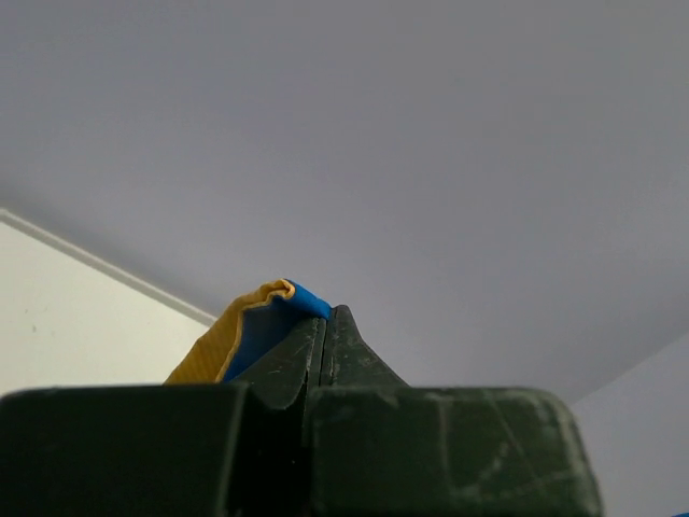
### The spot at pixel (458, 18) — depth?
About 49.1cm.

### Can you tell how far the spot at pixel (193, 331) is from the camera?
About 64.6cm.

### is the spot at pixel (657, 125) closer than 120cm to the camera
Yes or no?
Yes.

